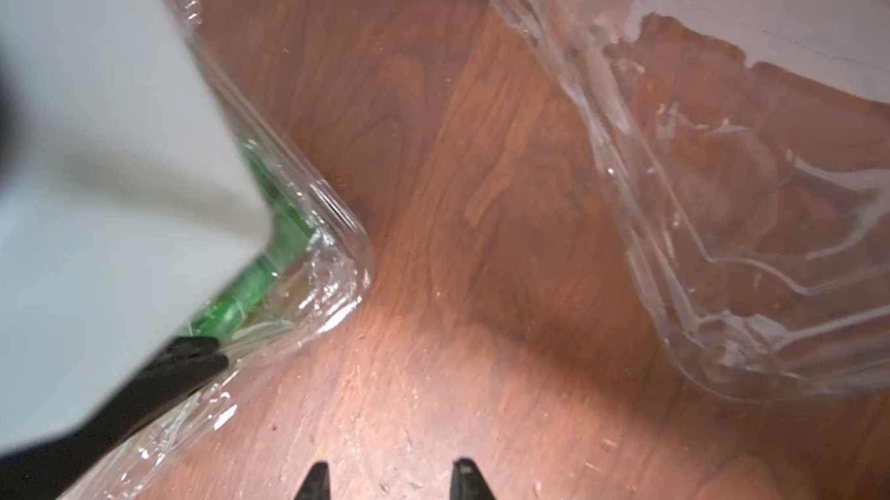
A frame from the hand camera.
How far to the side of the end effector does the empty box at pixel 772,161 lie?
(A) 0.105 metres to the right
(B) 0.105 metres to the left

(A)

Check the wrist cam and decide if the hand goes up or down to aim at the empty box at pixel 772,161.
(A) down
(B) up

(B)

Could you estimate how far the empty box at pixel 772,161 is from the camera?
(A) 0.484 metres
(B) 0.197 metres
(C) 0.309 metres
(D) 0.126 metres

(D)

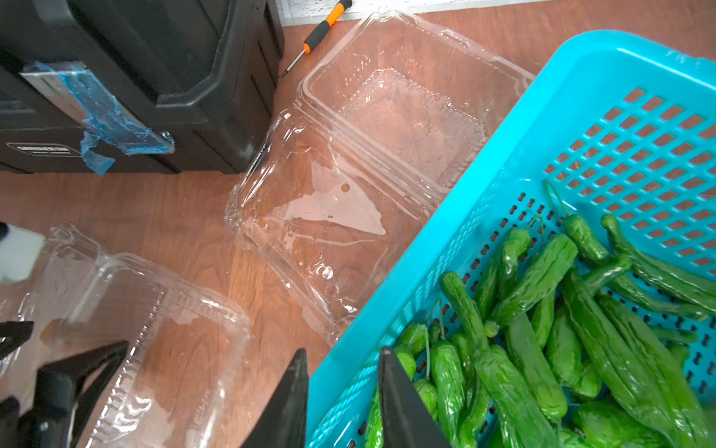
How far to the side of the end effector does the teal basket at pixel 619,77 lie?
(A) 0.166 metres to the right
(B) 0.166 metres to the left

(A)

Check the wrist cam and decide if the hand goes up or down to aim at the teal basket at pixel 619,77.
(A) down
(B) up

(B)

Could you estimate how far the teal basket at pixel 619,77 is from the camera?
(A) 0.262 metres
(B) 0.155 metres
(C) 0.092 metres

(B)

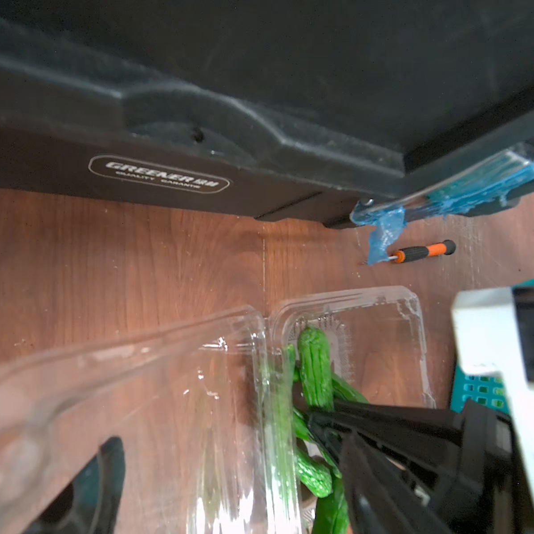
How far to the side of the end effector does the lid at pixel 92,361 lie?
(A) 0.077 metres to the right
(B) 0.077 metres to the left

(B)

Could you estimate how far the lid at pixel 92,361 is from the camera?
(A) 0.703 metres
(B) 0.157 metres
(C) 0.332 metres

(B)

